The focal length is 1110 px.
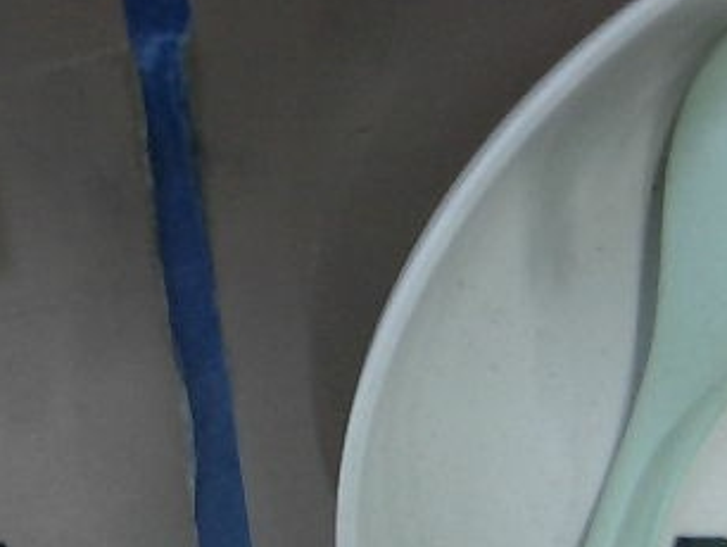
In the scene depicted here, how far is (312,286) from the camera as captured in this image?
0.19m

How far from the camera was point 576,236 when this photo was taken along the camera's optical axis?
0.21 m

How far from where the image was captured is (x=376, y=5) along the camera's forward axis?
176mm

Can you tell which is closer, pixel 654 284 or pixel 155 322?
pixel 155 322

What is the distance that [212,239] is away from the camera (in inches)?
7.19

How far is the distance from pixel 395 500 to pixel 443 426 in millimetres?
17

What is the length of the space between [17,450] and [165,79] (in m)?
0.07

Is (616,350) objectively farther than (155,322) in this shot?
Yes

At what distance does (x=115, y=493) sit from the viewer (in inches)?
7.73

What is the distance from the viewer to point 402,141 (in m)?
0.19

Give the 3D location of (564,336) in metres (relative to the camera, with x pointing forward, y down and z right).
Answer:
(0.214, 0.012, 0.038)

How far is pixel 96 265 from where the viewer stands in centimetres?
17.8

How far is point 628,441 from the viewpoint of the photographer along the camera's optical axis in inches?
8.61

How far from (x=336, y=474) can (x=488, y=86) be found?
0.08m

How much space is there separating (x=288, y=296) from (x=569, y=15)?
0.07 metres

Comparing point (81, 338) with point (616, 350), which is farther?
point (616, 350)

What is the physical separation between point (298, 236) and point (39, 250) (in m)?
0.04

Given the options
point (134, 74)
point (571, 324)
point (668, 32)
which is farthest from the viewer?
point (571, 324)

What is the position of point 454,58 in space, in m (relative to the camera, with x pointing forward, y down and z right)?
(0.184, -0.035, 0.015)

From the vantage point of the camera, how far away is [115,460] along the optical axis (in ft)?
0.64

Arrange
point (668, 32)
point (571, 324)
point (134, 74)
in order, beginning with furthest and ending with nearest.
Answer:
point (571, 324)
point (668, 32)
point (134, 74)

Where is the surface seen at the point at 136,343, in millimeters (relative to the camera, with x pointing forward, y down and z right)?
(186, 12, -39)

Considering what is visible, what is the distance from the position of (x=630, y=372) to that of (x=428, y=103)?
73mm
